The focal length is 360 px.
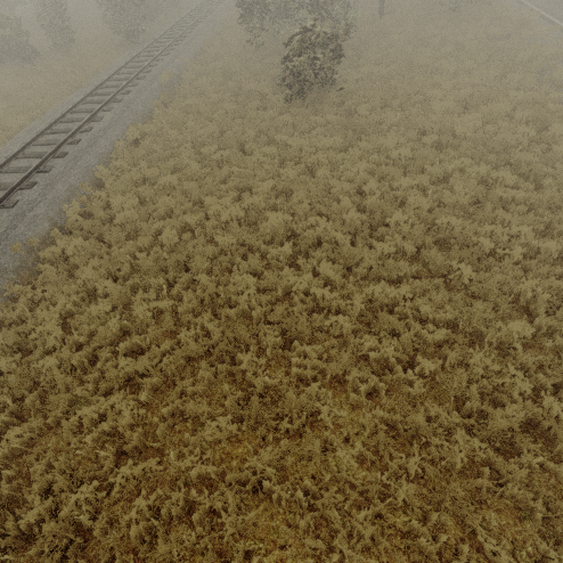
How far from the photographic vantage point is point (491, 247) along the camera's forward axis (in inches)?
344

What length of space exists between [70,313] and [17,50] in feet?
86.0

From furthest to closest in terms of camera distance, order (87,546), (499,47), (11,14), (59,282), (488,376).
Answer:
(11,14) > (499,47) > (59,282) > (488,376) > (87,546)

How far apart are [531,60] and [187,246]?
59.9 ft

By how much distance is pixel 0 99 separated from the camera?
59.7 ft

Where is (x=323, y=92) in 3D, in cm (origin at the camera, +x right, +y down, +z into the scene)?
(173, -813, 1536)

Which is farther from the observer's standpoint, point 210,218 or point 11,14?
point 11,14

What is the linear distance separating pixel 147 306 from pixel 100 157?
8035 millimetres

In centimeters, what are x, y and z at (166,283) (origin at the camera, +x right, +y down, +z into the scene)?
(-284, 2, 875)

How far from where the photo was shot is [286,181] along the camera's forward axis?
36.2 ft

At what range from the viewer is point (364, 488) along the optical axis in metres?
5.80

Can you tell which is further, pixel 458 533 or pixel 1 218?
pixel 1 218

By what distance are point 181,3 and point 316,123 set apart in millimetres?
29772

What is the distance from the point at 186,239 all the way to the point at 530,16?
2493cm

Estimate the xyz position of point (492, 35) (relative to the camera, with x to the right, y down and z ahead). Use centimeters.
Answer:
(1136, -1338, 2006)

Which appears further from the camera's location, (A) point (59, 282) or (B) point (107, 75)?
(B) point (107, 75)

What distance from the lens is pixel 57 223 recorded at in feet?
33.6

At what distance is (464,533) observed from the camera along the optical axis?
5.57 metres

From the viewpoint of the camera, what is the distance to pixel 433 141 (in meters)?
12.6

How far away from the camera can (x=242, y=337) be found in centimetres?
740

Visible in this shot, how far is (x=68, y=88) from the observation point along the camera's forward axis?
62.2 ft

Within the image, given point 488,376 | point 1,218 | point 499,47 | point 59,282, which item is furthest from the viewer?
point 499,47

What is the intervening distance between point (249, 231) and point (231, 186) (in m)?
2.13
